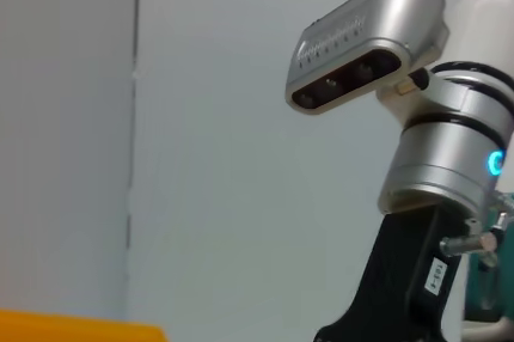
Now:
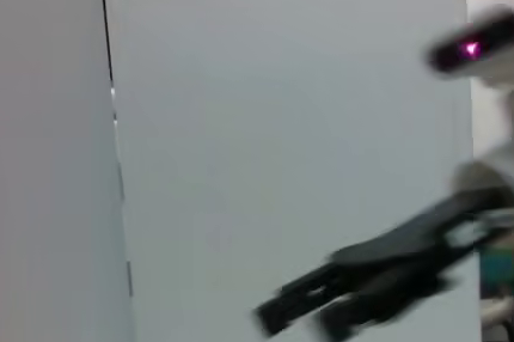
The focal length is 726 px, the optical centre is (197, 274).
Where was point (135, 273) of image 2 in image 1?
[135, 227]
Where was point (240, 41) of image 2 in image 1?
[269, 12]
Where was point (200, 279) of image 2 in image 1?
[197, 240]
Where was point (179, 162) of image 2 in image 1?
[193, 123]
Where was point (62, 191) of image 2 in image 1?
[73, 131]
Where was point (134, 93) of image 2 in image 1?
[159, 51]
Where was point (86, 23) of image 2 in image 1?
out of view
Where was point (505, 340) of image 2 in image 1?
out of view
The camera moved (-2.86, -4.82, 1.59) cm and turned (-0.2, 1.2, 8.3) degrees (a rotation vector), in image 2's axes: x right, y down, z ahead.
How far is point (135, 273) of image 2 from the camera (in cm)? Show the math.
Same point in image 1: (135, 227)
Lens distortion: small
With the camera's turn undone = (135, 227) rotated by (0.2, -1.2, -8.3) degrees = (113, 235)
Shift in y = 235 - 273 = -38 px
Pixels from centre = 235 - 274 = -39 px
Depth = (focal length · move down - pixels from centre · move ahead) / shift = (726 · (-4.82) - (-39) · 1.59) / (-38) = (-3499.32 - (-62.01)) / (-38) = -3437.31 / (-38) = 90.5 cm
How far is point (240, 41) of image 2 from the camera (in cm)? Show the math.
Same point in image 1: (269, 12)
Lens distortion: small
With the camera's turn undone = (269, 12) rotated by (0.2, -1.2, -8.3) degrees = (215, 3)
Shift in y = 3 - 41 = -38 px
Pixels from centre = 3 - 274 = -271 px
Depth = (focal length · move down - pixels from centre · move ahead) / shift = (726 · (-4.82) - (-271) · 1.59) / (-38) = (-3499.32 - (-430.89)) / (-38) = -3068.43 / (-38) = 80.7 cm
